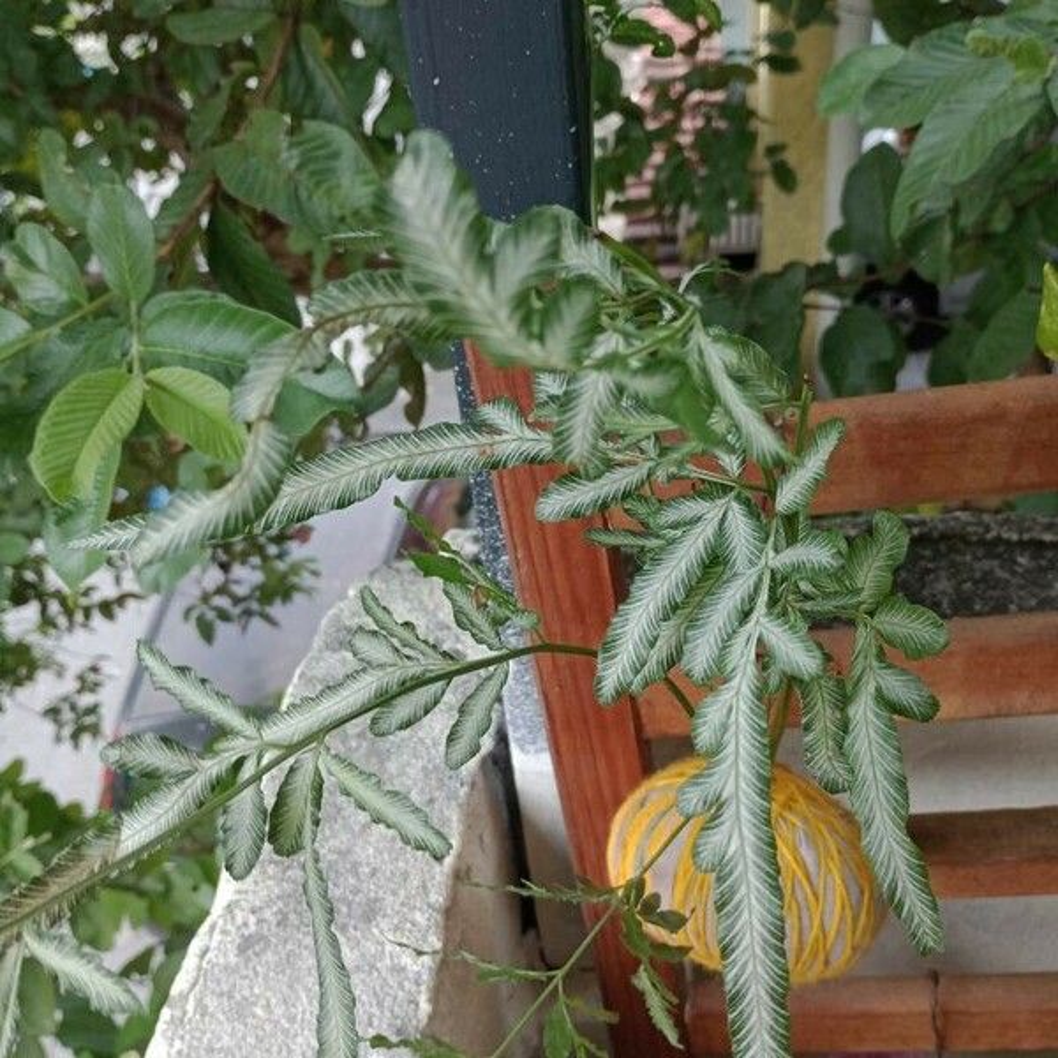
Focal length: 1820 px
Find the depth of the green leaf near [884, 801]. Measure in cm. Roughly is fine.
approximately 51 centimetres

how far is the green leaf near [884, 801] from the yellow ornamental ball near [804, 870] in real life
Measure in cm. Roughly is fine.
approximately 13 centimetres

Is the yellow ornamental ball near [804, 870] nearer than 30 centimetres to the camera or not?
no

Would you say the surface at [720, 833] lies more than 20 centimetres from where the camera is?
yes

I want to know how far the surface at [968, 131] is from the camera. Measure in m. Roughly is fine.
approximately 0.59 metres

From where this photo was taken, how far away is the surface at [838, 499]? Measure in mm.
approximately 654 millimetres

